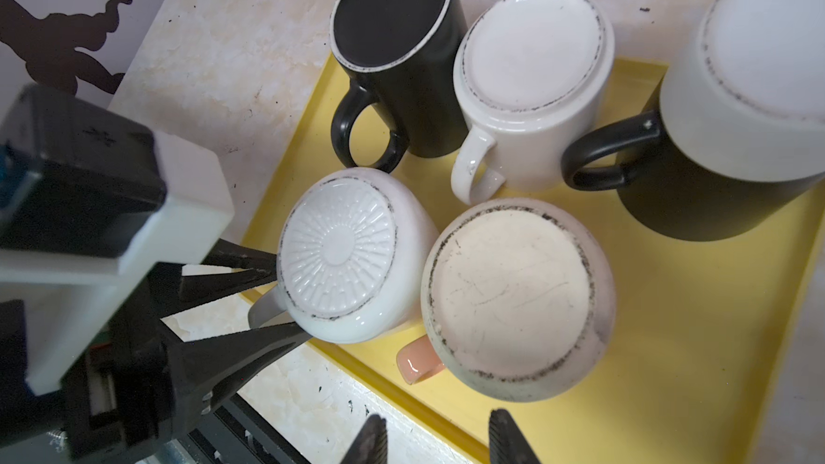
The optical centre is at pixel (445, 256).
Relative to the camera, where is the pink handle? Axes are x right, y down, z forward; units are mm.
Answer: (-8, 58, 173)
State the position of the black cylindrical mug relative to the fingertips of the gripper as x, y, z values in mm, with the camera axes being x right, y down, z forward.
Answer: (-19, -149, 76)
